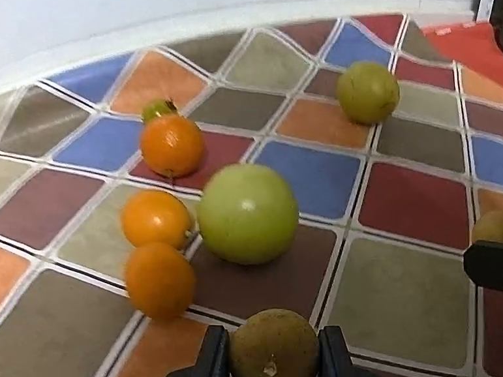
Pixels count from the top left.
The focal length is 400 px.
**If only a small patch of counter is free, is the green fruit located at (246, 209) the better one to put there rather than the round brown fruit located at (275, 356)?**
No

**Numbering the items starting from the image's right edge, which gets number 1, the orange located at (159, 276) or the green fruit located at (246, 209)?**
The green fruit

**When packing a bag, which of the green fruit located at (246, 209) or the round brown fruit located at (275, 356) is the less bulky item to fit in?**
The round brown fruit

**Starting at the round brown fruit located at (275, 356) and applying the offset to the orange located at (159, 276) twice, on which side of the orange located at (159, 276) do you land, left or right?**
Left

**Pulling a blind down over this picture from the top, which disappears first: the orange located at (159, 276) or the round brown fruit located at (275, 356)?**
The orange

**Would the round brown fruit located at (275, 356) need a longer hook than the orange located at (159, 276) to pull it in to the camera?**
No

